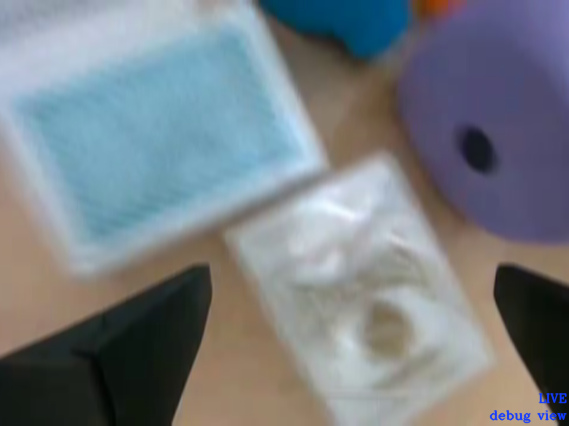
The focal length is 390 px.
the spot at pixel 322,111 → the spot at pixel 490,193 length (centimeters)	7.3
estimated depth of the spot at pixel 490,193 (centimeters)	12.7
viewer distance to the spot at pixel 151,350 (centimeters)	7.7
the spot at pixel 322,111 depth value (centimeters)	15.8
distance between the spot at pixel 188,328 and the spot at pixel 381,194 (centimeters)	9.9
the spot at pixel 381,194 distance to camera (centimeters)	16.0
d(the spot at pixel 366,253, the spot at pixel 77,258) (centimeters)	10.5
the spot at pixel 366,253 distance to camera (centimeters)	15.8
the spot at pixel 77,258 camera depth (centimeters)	12.9
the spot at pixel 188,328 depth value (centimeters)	9.3
